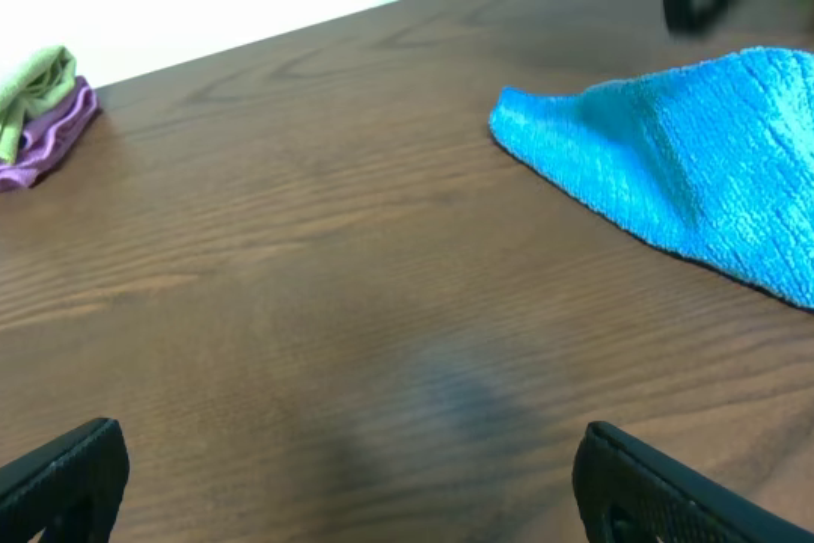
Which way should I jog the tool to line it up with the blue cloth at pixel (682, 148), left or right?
The answer is right.
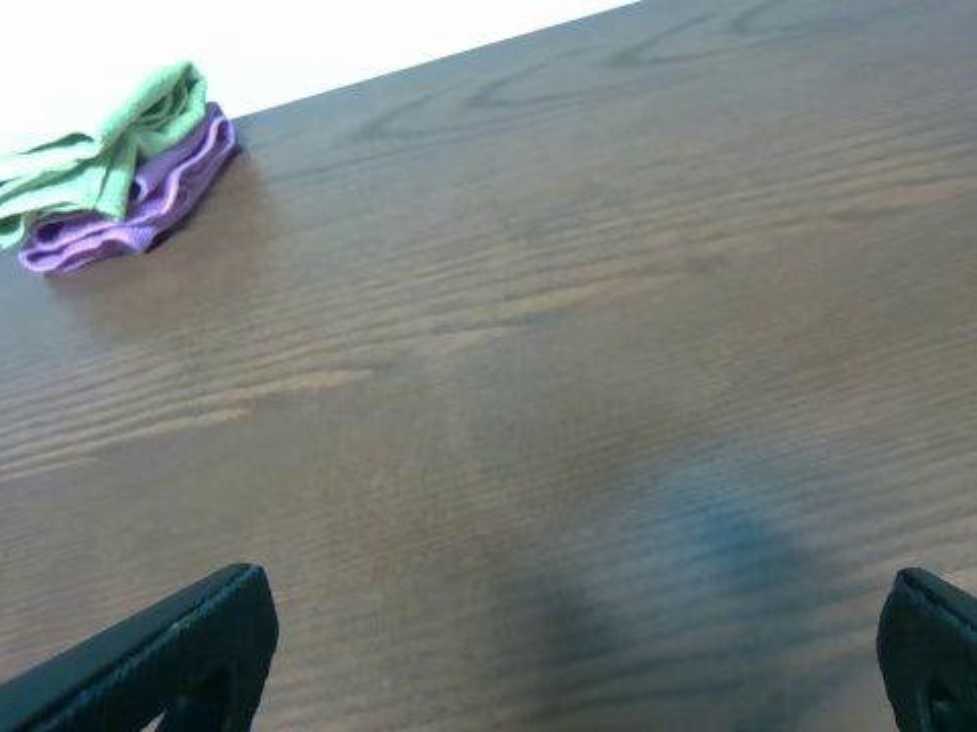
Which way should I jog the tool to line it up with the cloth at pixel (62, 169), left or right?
The answer is left.
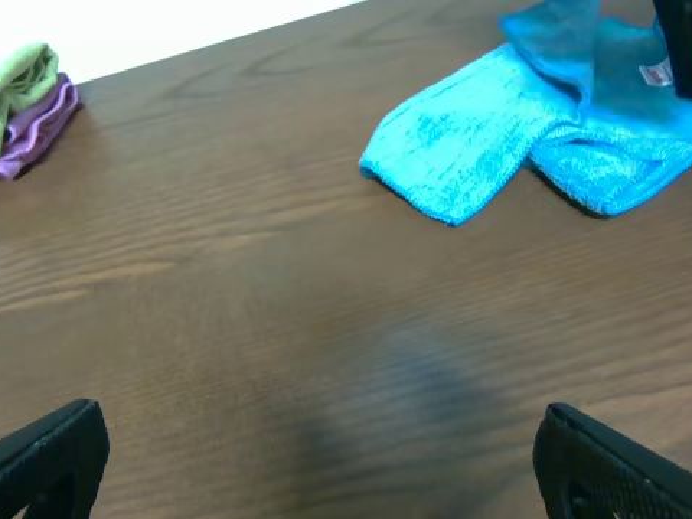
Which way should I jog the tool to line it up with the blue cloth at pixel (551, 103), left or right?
The answer is right.
